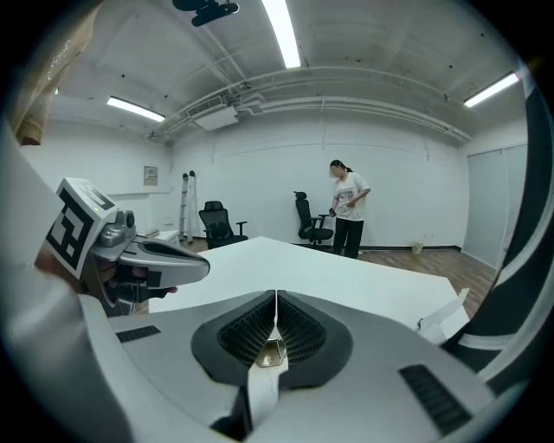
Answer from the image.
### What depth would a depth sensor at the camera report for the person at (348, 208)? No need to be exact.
That's 1.7m.

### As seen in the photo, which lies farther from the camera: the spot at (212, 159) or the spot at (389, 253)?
The spot at (212, 159) is further away.

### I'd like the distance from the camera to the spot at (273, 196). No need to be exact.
Its depth is about 2.6m.

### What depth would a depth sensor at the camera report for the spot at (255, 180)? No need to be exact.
2.6m or so.

